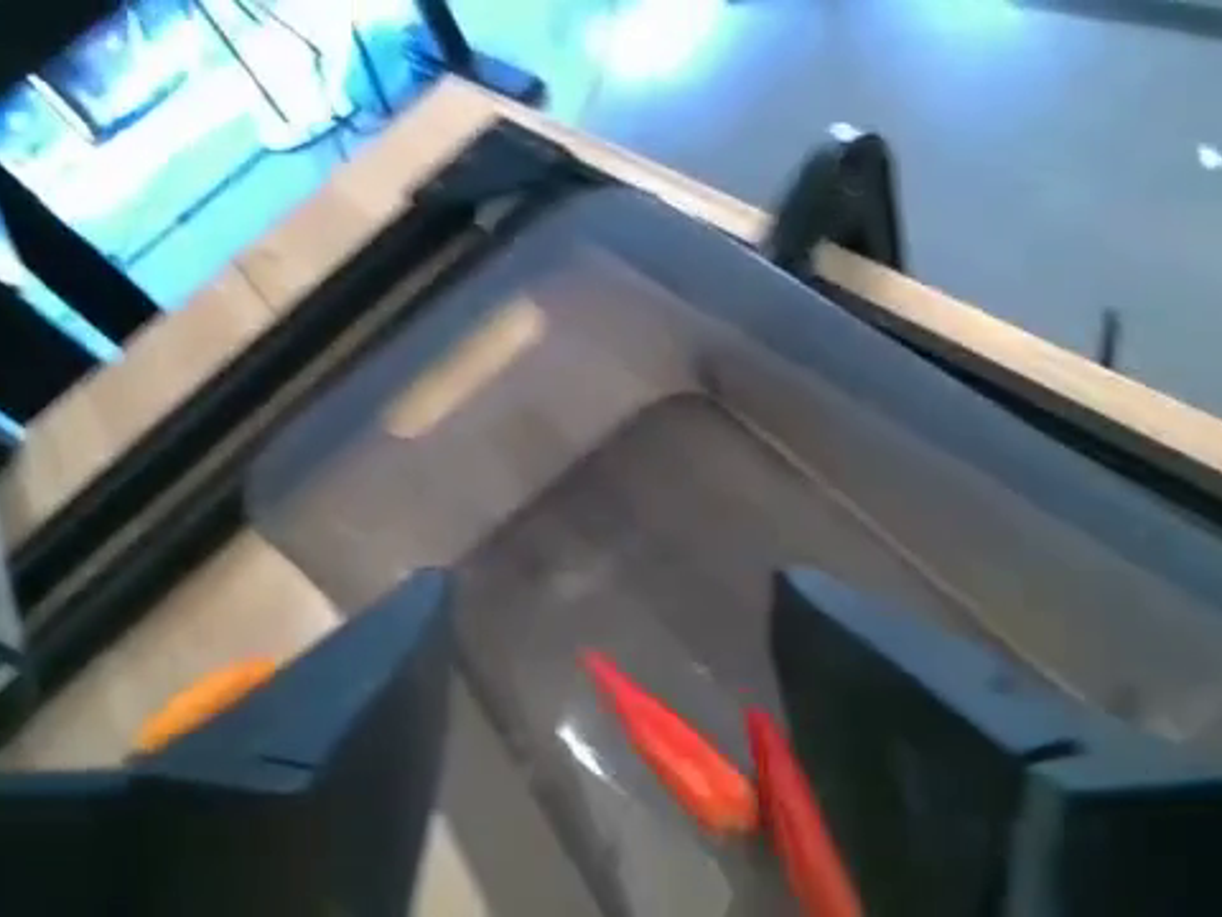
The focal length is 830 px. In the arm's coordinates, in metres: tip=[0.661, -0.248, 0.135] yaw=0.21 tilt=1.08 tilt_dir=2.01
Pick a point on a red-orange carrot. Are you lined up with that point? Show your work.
Red-orange carrot: at (793, 824)
Spot straight below the gripper: (796, 829)
Gap right in the picture ≈ 0.000 m
Gap up in the picture ≈ 0.001 m
Picture right, in the arm's axes = (cos(yaw), sin(yaw)) = (cos(0.21), sin(0.21)) = (0.978, 0.208)
Picture up, in the arm's axes = (-sin(yaw), cos(yaw)) = (-0.208, 0.978)
Move = gap right × picture right + gap up × picture up = 0.000 × (0.978, 0.208) + 0.001 × (-0.208, 0.978) = (0.000, 0.001) m
New position = tip + move = (0.661, -0.248) + (0.000, 0.001) = (0.661, -0.247) m
Distance to move = √(0.000² + 0.001²) = 0.001 m
Lined up (within 0.02 m)? 0.001 < 0.02, so yes
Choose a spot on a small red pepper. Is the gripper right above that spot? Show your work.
Small red pepper: at (706, 785)
Spot straight below the gripper: (796, 829)
Gap right in the picture ≈ -0.020 m
Gap up in the picture ≈ 0.013 m
Picture right, in the arm's axes = (cos(yaw), sin(yaw)) = (cos(0.21), sin(0.21)) = (0.978, 0.208)
Picture up, in the arm's axes = (-sin(yaw), cos(yaw)) = (-0.208, 0.978)
Move = gap right × picture right + gap up × picture up = -0.020 × (0.978, 0.208) + 0.013 × (-0.208, 0.978) = (-0.022, 0.009) m
New position = tip + move = (0.661, -0.248) + (-0.022, 0.009) = (0.639, -0.239) m
Distance to move = √((-0.022)² + 0.009²) = 0.024 m
Lined up (within 0.02 m)? 0.024 ≥ 0.02, so no
